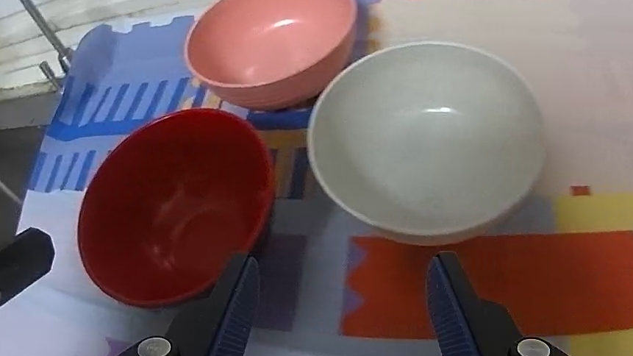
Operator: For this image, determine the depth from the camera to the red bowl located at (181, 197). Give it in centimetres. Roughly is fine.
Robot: Looks like 27 centimetres.
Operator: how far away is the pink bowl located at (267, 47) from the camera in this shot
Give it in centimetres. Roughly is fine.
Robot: Maybe 36 centimetres.
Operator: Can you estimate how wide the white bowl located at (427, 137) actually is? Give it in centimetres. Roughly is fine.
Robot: Maybe 13 centimetres.
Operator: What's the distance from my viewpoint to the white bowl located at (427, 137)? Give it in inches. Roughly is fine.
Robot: The camera is 11 inches from the white bowl located at (427, 137).
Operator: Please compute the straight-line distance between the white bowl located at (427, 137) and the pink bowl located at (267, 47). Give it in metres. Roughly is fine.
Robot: About 0.15 metres, straight-line.
